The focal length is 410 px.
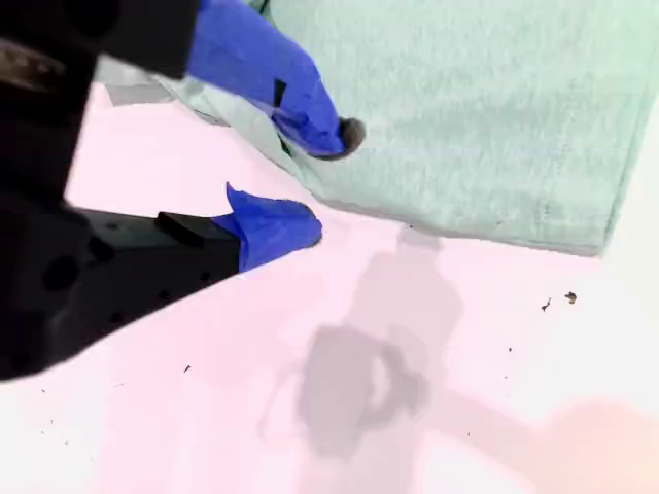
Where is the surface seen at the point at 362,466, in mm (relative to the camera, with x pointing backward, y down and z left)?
(-155, 82, -12)

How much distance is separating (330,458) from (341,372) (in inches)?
1.38

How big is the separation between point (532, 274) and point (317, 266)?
0.279 ft

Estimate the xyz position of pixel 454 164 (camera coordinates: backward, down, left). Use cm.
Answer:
(-14.0, -3.1, -4.2)

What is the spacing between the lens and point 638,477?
4.29 inches

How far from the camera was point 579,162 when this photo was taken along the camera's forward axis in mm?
122

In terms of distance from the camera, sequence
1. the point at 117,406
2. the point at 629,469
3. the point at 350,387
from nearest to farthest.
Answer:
the point at 629,469 < the point at 350,387 < the point at 117,406

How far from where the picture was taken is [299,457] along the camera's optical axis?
0.17 m

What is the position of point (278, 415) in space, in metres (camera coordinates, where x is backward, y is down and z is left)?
(-0.180, 0.073, 0.024)

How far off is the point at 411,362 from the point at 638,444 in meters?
0.07

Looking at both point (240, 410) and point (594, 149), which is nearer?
point (594, 149)

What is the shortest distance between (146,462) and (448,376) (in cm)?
18.3

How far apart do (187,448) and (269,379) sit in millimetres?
69

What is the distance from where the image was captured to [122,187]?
0.24 m

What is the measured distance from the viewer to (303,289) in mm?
180

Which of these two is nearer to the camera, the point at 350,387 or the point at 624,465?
the point at 624,465

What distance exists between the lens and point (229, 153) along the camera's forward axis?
21.1 centimetres

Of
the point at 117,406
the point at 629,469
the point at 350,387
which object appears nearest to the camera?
the point at 629,469

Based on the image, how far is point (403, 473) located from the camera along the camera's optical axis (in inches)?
5.73

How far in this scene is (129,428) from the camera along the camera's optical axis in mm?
235

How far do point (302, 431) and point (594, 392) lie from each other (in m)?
0.11

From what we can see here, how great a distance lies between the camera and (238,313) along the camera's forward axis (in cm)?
19.9

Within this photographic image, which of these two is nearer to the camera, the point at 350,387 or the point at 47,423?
the point at 350,387
